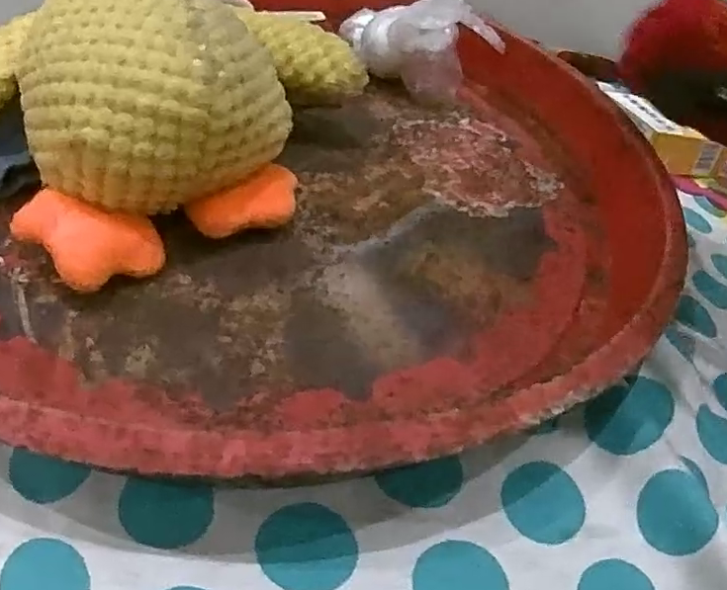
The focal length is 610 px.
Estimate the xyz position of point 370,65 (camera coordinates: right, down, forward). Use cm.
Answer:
(0.3, -12.0, 29.9)

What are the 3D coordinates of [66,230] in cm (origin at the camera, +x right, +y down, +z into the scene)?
(-8.9, -2.4, 17.1)

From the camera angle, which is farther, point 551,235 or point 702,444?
point 551,235

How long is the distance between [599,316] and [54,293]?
0.606 feet

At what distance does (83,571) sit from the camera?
0.121m

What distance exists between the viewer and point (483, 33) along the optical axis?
0.277 meters

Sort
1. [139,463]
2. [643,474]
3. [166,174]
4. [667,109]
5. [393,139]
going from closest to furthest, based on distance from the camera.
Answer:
[139,463]
[643,474]
[166,174]
[667,109]
[393,139]

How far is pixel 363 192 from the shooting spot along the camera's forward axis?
0.240 metres

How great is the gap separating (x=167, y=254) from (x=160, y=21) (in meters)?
0.079

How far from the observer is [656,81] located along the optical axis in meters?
0.216

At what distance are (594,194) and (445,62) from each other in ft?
0.311

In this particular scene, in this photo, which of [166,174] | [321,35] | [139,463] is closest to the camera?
[139,463]

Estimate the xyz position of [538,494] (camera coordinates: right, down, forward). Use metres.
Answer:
(0.048, 0.053, 0.154)

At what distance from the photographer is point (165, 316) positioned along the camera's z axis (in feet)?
0.591

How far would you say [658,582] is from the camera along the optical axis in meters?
0.136

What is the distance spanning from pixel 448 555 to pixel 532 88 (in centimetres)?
25.0

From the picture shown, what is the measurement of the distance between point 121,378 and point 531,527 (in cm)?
12.1

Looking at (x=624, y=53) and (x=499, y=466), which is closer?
(x=499, y=466)

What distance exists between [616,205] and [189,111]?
0.571ft

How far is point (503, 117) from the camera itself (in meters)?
0.310

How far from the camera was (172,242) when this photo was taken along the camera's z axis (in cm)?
20.4

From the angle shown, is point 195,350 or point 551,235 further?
point 551,235

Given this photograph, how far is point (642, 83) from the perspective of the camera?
0.731 feet
